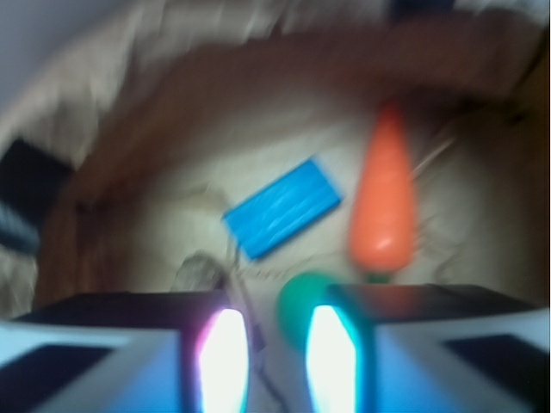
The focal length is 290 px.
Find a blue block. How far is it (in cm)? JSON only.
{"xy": [282, 207], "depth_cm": 15.4}
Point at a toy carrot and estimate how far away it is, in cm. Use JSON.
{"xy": [385, 193], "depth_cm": 13.8}
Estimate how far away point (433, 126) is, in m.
0.15
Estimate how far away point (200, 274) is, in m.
0.17
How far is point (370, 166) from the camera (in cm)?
14.7
